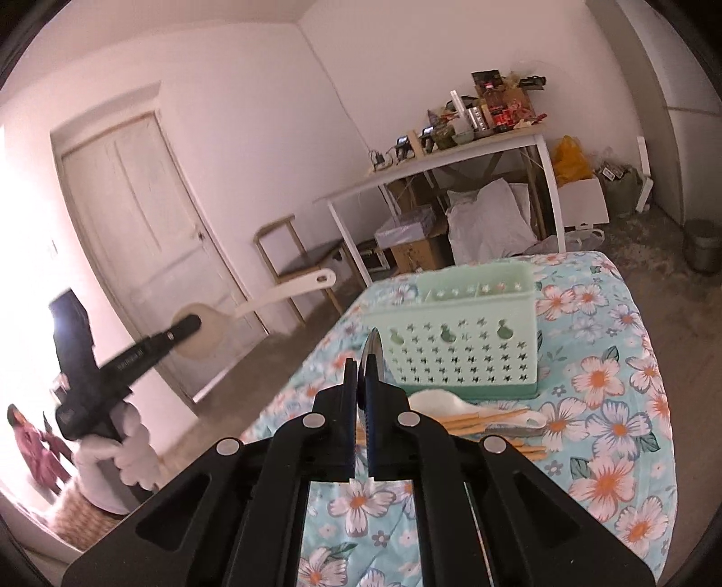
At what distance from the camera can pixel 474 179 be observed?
175.4 centimetres

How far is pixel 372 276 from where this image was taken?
2121 mm

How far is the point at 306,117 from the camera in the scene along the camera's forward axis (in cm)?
201.3

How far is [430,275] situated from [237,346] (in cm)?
186.4

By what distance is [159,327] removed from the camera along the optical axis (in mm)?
1454

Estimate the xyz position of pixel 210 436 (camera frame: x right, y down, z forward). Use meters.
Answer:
(-0.797, 0.748, 1.220)

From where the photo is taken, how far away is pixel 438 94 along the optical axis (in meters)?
1.73

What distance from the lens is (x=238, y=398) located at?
1444 millimetres

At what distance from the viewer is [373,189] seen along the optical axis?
248.5 centimetres

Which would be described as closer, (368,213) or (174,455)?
(174,455)

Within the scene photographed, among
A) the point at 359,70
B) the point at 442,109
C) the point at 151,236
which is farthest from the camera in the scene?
the point at 359,70

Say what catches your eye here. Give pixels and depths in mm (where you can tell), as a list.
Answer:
- basket (468, 351): 268 mm
- metal spoon (373, 350)
- white spoon (451, 402): 293 mm
- door (143, 203): 1337 mm
- floral cloth (601, 405)
- ladle (271, 297)

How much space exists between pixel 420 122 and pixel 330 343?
223.0 cm

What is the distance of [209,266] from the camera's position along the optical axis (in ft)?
5.63

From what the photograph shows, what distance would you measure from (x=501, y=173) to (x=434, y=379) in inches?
72.88

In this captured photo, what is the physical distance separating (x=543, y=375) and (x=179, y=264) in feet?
6.34

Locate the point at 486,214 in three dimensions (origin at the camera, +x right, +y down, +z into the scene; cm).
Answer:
(72.9, -47.5, 139.8)
